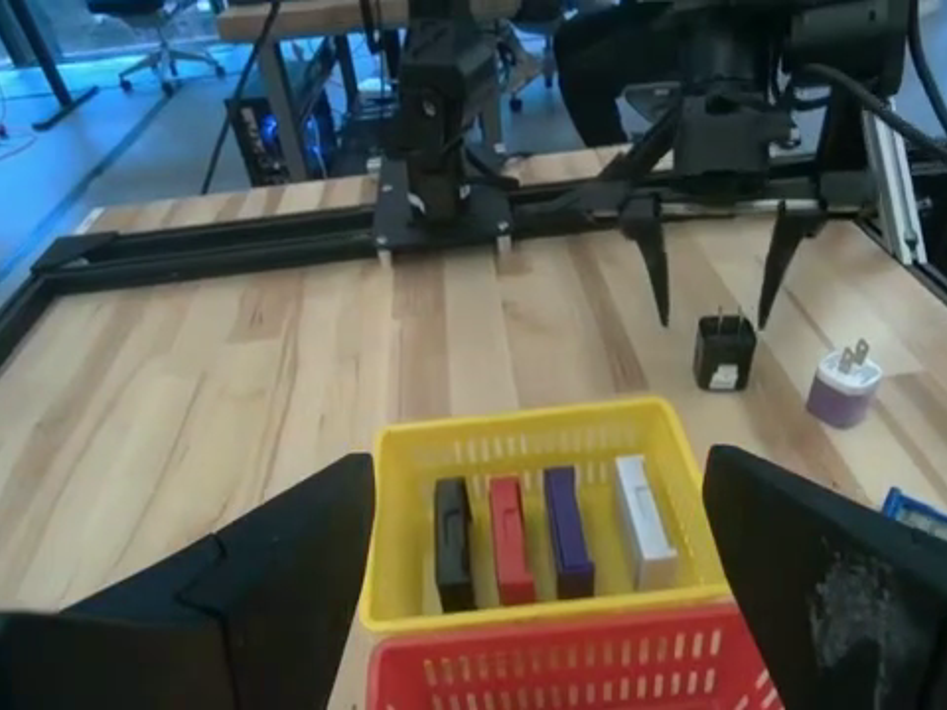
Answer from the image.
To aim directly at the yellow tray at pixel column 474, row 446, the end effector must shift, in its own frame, down.
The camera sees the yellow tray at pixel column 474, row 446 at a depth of 34.0 centimeters.
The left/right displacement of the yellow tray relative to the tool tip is 1.9 centimeters to the left.
